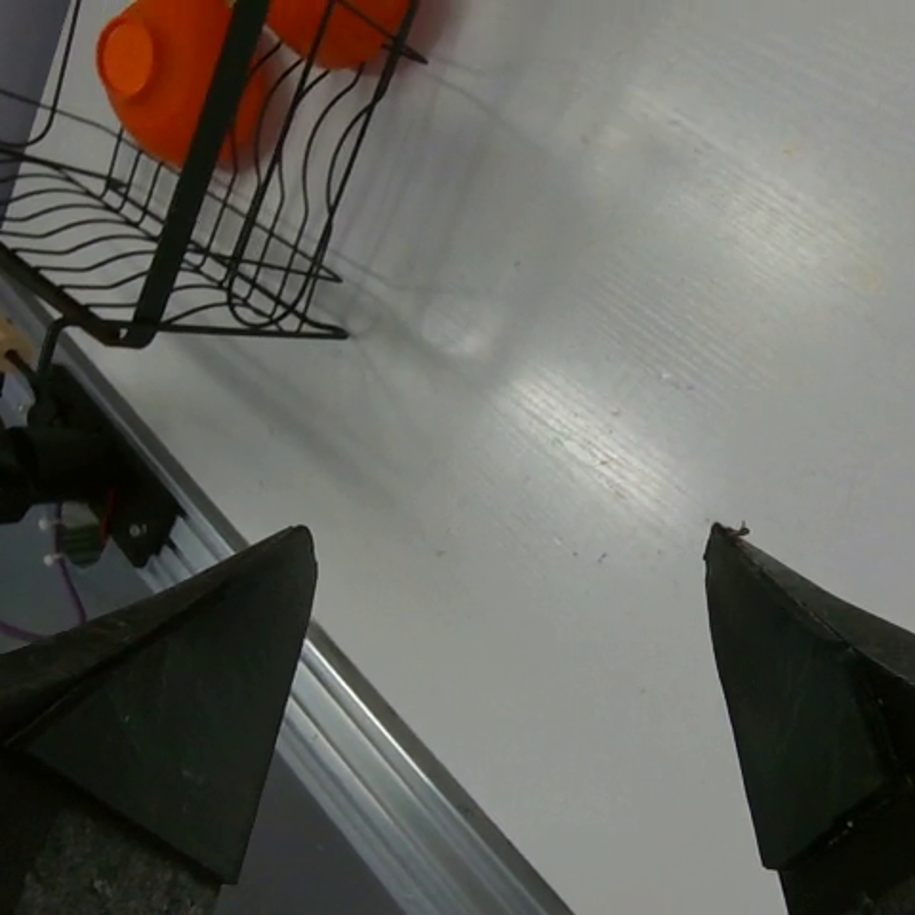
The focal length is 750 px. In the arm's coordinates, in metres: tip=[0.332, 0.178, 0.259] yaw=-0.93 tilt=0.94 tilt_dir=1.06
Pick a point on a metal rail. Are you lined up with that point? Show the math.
Metal rail: at (386, 792)
Spot straight below the gripper: (776, 474)
Gap right in the image ~ -0.248 m
Gap up in the image ~ -0.220 m
Image right, in the arm's axes = (cos(yaw), sin(yaw)) = (cos(-0.93), sin(-0.93)) = (0.598, -0.802)
Image up, in the arm's axes = (-sin(yaw), cos(yaw)) = (0.802, 0.598)
Move = gap right * image right + gap up * image up = -0.248 * (0.598, -0.802) + (-0.220) * (0.802, 0.598) = (-0.325, 0.067) m
Target = tip + move = (0.332, 0.178) + (-0.325, 0.067) = (0.007, 0.245) m
Distance to move = sqrt((-0.325)**2 + 0.067**2) = 0.332 m
Lined up (within 0.02 m)? 0.332 >= 0.02, so no
